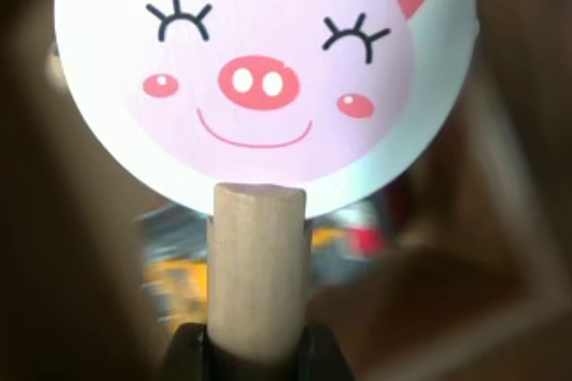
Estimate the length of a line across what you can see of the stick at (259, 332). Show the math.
Physical span ≈ 1.4 cm
Endpoints: (209, 332), (301, 332)
Span in pixels = 301 - 209 = 92 px
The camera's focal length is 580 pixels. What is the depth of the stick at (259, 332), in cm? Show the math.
Distance = focal length × physical span / span in pixels = 580 × 1.4 / 92 = 8.8 cm
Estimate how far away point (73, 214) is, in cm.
24.6
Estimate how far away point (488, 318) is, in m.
0.169
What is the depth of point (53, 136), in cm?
24.6
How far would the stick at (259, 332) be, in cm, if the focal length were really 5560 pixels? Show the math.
Distance = focal length × physical span / span in pixels = 5560 × 1.4 / 92 = 84.6 cm
